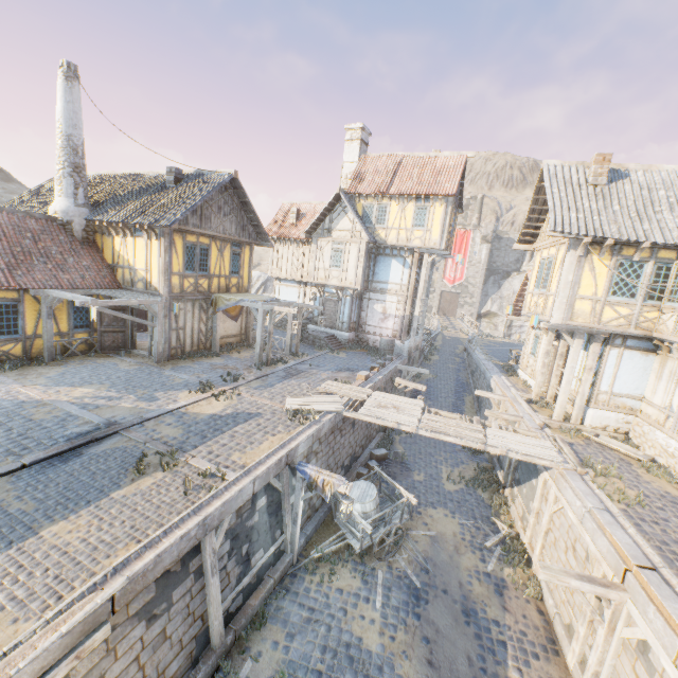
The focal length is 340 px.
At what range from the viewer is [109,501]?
6.62 m

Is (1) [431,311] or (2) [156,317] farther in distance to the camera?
(1) [431,311]

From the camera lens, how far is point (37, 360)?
13406 millimetres

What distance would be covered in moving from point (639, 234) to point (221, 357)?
1731cm

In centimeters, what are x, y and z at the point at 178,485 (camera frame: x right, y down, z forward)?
(-346, 316, 731)

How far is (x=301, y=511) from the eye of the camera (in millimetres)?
9297

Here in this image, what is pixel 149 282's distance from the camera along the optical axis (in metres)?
14.9

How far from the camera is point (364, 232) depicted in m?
20.7

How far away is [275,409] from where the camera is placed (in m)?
11.7

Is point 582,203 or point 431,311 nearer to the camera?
point 582,203

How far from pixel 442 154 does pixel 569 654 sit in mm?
23254

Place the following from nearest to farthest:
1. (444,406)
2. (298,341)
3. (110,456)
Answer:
(110,456) < (298,341) < (444,406)

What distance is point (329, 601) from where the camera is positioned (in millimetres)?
8594

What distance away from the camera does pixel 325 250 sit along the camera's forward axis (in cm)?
2288

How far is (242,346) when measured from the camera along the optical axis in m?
19.7

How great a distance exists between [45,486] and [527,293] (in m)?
17.7

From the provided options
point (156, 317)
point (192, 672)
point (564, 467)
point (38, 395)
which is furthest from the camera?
point (156, 317)

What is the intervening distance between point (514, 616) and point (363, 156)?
2461 centimetres

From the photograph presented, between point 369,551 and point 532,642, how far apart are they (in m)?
4.39

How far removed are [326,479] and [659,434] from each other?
36.3ft

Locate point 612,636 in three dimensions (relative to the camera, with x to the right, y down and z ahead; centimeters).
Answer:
(523, 567, 647)

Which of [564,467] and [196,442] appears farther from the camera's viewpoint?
[564,467]

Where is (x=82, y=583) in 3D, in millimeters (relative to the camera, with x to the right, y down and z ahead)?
(-3768, 3582, 4973)
